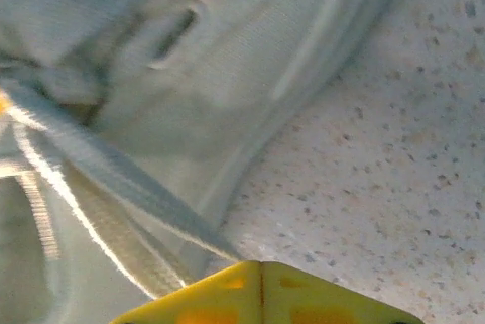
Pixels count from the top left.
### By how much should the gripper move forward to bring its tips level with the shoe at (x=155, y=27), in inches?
1.9in.

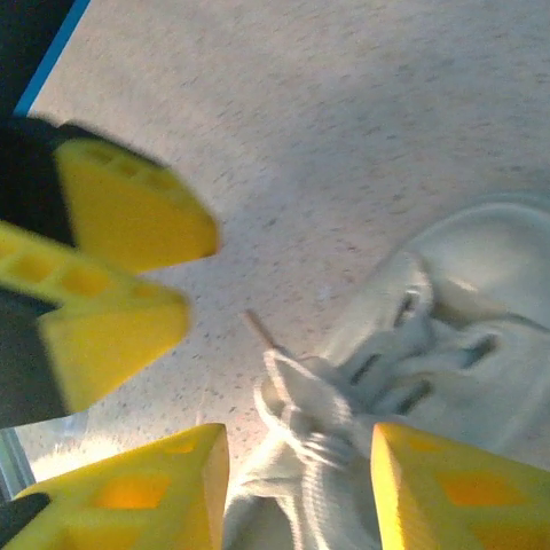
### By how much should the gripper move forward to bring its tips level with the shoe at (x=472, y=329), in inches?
3.1in.

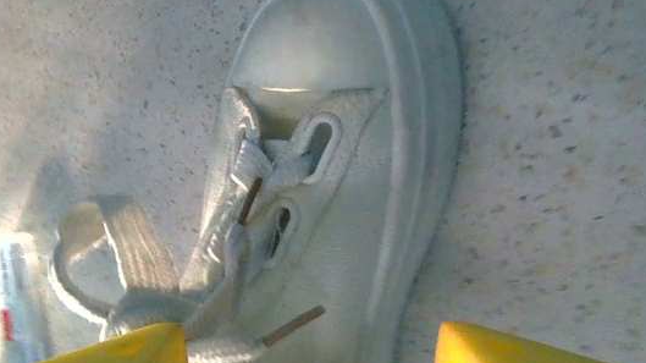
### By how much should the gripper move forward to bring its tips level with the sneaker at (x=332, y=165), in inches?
2.8in.

